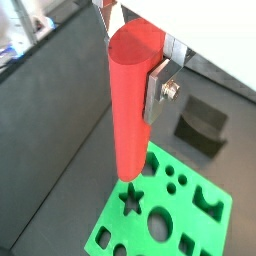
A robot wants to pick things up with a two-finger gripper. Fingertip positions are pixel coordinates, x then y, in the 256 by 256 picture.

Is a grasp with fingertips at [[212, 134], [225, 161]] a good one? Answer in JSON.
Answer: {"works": true}

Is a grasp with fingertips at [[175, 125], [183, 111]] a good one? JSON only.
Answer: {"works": false, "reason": "off_balance"}

